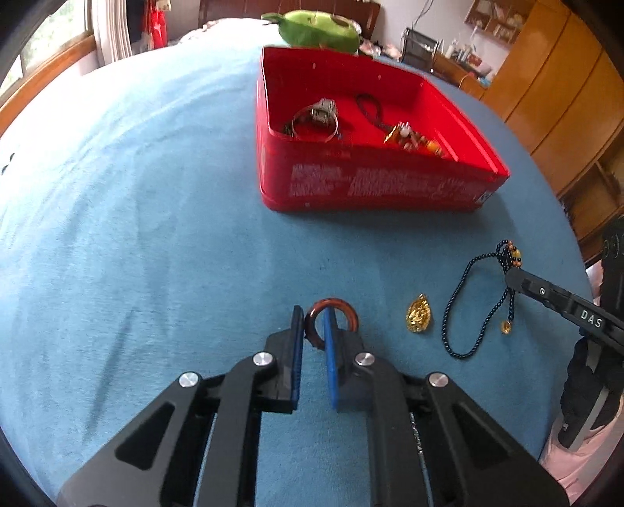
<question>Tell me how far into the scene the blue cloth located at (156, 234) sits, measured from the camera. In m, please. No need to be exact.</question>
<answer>Estimated at 0.15m.</answer>
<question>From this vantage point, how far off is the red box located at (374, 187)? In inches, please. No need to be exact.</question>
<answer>Approximately 6in.</answer>
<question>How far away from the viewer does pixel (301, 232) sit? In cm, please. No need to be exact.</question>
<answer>About 17cm from the camera.</answer>
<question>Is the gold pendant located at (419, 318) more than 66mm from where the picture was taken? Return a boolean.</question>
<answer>true</answer>
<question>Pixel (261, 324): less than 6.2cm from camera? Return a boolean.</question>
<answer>false</answer>
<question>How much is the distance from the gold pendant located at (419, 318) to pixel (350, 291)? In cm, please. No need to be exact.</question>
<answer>Approximately 5cm.</answer>
